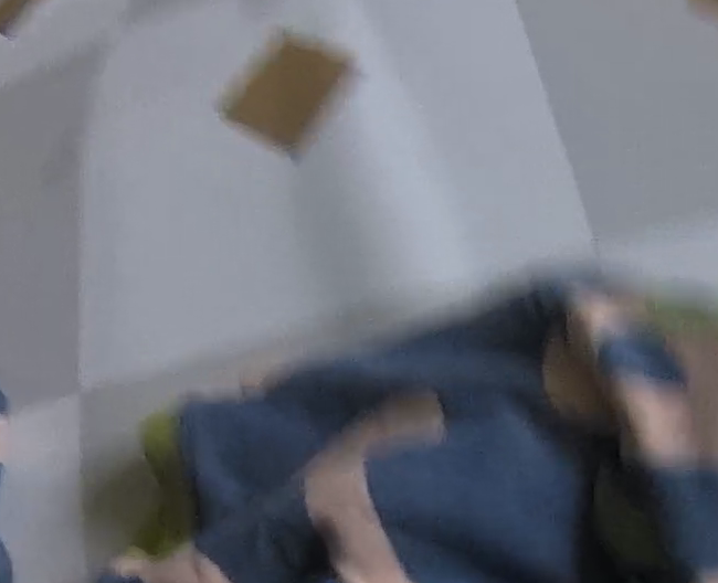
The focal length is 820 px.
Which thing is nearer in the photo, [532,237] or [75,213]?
[532,237]

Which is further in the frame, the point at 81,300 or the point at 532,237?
the point at 81,300

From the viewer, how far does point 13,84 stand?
37.8cm

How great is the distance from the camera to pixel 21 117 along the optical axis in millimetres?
349

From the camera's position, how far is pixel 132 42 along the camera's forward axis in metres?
0.351

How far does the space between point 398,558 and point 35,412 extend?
16.6 centimetres

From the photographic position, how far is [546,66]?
0.273 metres

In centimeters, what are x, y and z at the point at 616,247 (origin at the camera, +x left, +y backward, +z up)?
(-7.5, -23.5, 1.4)

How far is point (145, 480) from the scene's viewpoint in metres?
0.244

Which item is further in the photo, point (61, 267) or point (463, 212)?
point (61, 267)

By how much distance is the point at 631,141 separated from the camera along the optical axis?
9.85 inches

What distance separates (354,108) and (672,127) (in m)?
0.108

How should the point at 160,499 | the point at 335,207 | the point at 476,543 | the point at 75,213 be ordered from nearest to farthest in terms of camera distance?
the point at 476,543, the point at 160,499, the point at 335,207, the point at 75,213

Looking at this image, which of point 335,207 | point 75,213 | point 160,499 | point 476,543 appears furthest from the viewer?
point 75,213

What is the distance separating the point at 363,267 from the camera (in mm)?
254

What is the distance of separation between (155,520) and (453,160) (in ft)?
0.477

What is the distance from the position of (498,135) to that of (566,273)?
0.185 feet

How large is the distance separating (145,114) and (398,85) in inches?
4.08

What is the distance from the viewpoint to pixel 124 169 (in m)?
0.304

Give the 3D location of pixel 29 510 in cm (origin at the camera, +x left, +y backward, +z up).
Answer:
(11.2, -25.2, -6.9)

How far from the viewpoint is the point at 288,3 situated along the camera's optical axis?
32.6 cm

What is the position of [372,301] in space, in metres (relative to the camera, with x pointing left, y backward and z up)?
(-0.004, -0.248, -0.003)
